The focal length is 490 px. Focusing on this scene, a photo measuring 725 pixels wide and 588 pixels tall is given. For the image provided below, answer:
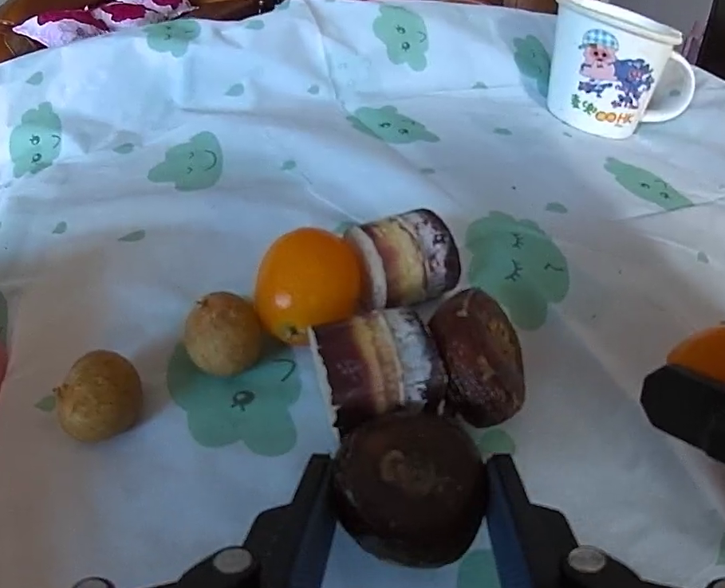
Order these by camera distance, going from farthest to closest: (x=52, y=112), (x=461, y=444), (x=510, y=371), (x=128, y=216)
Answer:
(x=52, y=112), (x=128, y=216), (x=510, y=371), (x=461, y=444)

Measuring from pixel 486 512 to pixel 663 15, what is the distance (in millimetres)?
3758

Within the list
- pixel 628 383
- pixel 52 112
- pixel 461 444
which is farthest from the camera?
pixel 52 112

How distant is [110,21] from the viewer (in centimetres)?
199.1

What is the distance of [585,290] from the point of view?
18.5 cm

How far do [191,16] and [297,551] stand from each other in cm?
312.1

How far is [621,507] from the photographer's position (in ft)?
0.386

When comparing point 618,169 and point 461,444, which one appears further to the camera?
point 618,169

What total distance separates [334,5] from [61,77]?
21.5cm

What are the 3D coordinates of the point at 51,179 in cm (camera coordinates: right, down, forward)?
(-19.4, -7.6, 25.4)

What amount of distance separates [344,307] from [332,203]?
0.091m

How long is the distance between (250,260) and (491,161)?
0.500ft

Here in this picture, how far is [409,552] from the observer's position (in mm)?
96

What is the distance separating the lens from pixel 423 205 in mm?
221

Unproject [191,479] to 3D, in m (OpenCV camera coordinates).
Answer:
(-0.050, 0.051, 0.126)

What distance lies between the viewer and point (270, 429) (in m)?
0.140

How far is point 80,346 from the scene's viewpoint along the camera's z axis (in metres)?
0.160

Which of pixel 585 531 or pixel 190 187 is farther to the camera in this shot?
pixel 190 187

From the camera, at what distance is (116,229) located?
21.3cm

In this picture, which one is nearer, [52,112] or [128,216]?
[128,216]

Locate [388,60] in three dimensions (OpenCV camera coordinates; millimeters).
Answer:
(16, -180, 345)

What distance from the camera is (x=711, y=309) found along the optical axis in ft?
0.606

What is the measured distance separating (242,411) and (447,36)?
0.342 metres
